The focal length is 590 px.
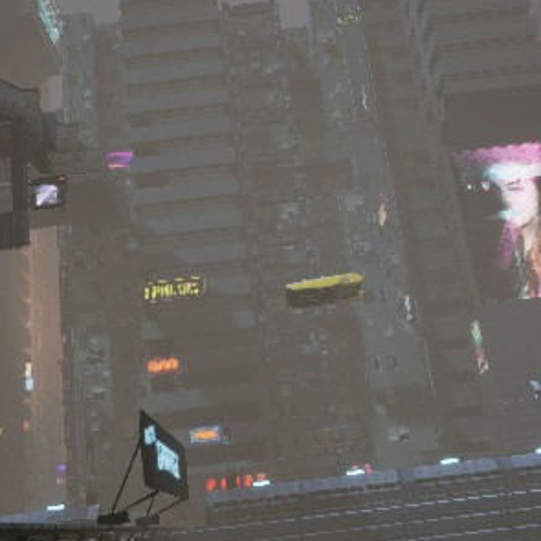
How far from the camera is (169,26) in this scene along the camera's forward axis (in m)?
59.5

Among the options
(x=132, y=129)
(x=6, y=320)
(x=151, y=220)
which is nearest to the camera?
(x=151, y=220)

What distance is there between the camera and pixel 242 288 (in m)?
48.1

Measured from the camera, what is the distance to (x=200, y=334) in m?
46.8

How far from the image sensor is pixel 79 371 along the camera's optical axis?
46802 millimetres

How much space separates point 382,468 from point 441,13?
40.1m

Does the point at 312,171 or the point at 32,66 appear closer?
the point at 312,171

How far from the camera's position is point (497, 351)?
155ft

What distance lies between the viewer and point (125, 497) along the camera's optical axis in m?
43.9

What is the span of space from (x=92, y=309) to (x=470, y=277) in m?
31.6

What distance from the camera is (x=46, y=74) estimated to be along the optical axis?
75871 mm

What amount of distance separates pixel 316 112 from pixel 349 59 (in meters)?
5.47

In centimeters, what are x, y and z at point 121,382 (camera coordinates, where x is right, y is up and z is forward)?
(-1241, -954, 4789)

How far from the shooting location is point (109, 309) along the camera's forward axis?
49.6 meters

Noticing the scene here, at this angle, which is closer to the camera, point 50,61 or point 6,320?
point 6,320

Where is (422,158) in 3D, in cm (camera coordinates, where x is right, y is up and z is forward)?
(1437, 989, 5900)

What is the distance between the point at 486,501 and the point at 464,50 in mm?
39885

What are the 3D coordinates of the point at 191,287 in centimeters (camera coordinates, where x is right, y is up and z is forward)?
(-638, -169, 4797)

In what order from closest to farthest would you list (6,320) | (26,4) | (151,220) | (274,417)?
(274,417) → (151,220) → (6,320) → (26,4)

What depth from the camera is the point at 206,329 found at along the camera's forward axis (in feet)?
153

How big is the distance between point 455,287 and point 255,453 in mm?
23597

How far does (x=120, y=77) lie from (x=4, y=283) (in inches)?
933
